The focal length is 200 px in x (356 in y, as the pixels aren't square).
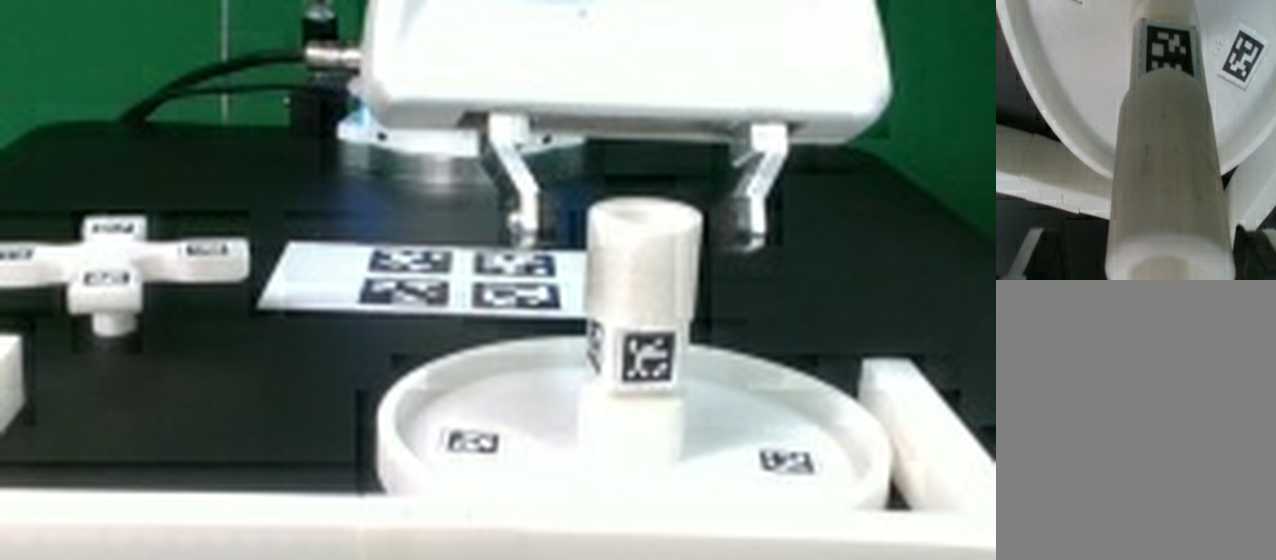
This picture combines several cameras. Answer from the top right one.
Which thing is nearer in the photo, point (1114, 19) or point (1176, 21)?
point (1176, 21)

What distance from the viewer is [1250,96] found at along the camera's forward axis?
156 mm

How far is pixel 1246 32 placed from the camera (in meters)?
0.133

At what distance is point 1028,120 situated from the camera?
0.189 metres

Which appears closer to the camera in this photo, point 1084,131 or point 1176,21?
point 1176,21

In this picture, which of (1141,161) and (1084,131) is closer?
(1141,161)

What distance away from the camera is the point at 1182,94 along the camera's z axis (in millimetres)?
74

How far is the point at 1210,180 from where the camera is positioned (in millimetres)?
64

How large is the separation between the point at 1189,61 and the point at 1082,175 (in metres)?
0.134

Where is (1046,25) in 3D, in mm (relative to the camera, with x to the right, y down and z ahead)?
(-63, -44, 137)

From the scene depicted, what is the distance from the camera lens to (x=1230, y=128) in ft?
0.560

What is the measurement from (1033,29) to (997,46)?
0.134 feet

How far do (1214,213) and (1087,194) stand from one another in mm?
147

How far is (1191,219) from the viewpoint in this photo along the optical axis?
5.6 centimetres

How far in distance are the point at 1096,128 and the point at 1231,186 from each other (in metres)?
0.139

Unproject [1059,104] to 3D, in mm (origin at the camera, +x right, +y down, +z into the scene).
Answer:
(-66, -16, 166)

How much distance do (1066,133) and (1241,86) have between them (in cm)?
14.4

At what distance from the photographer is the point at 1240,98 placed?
157 mm

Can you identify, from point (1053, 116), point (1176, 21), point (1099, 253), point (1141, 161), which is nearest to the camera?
point (1141, 161)

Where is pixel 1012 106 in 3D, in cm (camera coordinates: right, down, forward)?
(-11.4, -1.6, 18.1)

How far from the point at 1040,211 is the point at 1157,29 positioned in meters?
0.229

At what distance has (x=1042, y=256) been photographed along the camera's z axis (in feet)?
0.230

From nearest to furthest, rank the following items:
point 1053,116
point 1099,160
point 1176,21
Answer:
point 1176,21 < point 1053,116 < point 1099,160
